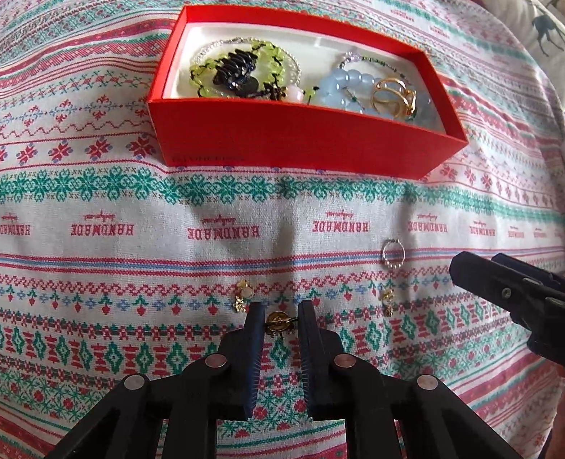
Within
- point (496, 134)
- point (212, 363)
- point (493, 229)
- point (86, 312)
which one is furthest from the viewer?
point (496, 134)

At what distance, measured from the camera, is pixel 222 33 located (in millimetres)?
132

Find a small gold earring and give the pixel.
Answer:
[277,321]

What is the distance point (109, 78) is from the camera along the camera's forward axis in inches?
5.22

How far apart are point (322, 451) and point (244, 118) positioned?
178 mm

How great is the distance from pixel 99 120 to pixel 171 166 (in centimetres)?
6.2

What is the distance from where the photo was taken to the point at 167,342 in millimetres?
113

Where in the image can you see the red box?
(302, 138)

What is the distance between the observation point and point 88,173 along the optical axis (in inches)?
4.62

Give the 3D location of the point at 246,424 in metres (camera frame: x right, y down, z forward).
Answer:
(-0.019, 0.099, 0.107)

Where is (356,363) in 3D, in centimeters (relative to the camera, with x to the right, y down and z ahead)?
(2.2, 4.0, 7.0)

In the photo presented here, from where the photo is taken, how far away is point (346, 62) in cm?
14.8

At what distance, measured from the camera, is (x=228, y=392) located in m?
0.061

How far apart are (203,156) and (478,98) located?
1.087 feet

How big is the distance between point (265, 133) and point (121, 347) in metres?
0.130

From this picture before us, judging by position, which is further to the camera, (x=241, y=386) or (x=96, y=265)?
(x=96, y=265)

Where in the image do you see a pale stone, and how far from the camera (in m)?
(244, 295), 0.129 m

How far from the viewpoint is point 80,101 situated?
123 millimetres

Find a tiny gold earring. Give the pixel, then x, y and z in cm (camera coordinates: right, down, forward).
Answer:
(388, 299), at (6.4, 4.2, 14.7)

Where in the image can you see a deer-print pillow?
[547,33]

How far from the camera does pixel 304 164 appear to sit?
0.151 metres

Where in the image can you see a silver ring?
[393,254]

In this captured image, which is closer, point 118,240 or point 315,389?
point 315,389
